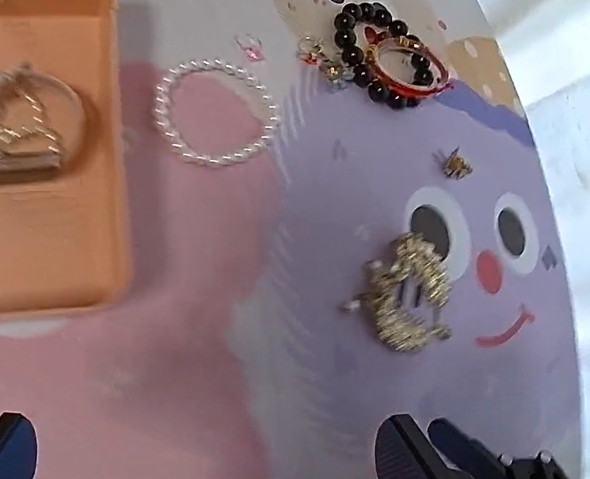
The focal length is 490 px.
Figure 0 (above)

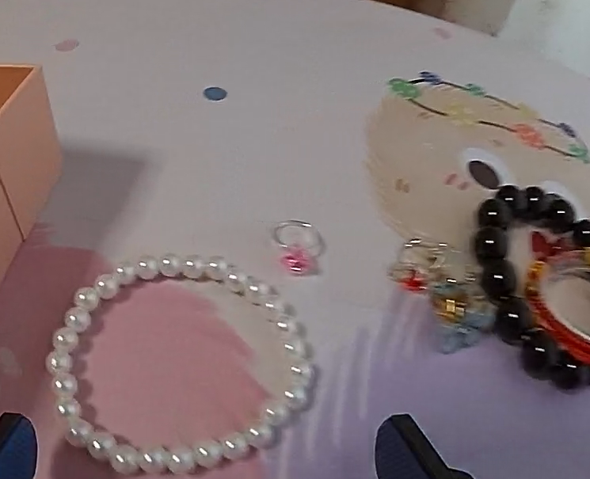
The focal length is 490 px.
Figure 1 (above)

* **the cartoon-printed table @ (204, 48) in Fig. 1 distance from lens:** 235 mm
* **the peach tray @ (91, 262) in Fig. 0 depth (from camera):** 216 mm
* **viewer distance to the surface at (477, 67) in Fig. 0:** 417 mm
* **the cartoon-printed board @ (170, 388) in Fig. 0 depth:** 223 mm
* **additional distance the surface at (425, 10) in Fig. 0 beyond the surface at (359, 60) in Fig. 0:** 78 mm
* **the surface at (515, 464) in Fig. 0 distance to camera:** 219 mm
